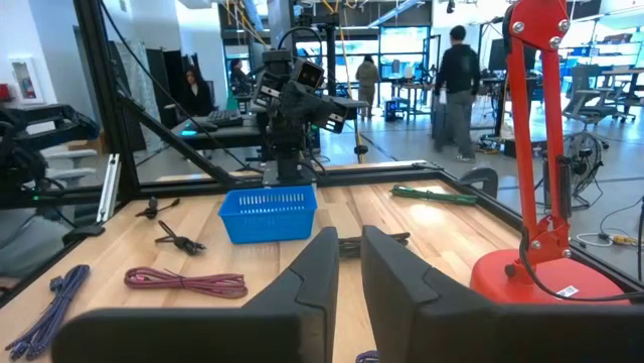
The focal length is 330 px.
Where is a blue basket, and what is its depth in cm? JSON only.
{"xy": [267, 215], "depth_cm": 49.8}
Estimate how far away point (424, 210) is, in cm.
62.4
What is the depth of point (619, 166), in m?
3.47
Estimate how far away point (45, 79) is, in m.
4.43
